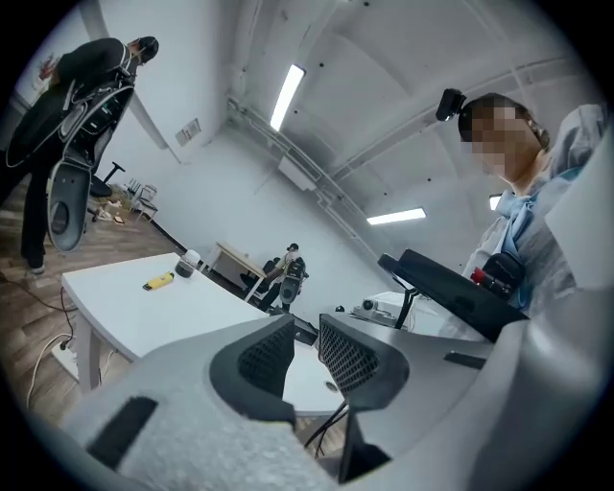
(1) Guess how far the spot at pixel (x=253, y=266) is from the lens.
Solution: 2.48 m.
(2) What distance separates the spot at pixel (x=227, y=260) from the camera?
Solution: 2.86 m.
(3) Tell me the distance between the camera and the spot at pixel (x=272, y=212).
Solution: 3.24 m.
(4) Which one is closer up, the spot at pixel (x=336, y=116) or the spot at pixel (x=272, y=268)?
Solution: The spot at pixel (x=336, y=116).
